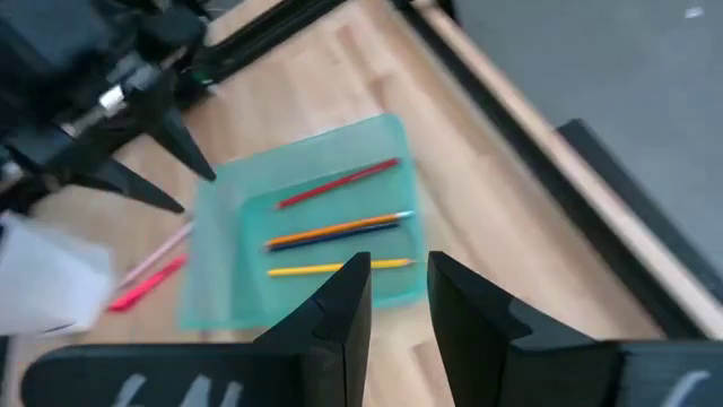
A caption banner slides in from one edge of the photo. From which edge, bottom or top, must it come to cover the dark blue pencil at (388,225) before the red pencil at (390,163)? bottom
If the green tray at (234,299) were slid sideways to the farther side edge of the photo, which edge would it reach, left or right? right
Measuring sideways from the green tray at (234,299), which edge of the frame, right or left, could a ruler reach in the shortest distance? left
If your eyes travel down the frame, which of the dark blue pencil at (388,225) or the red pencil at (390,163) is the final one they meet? the dark blue pencil
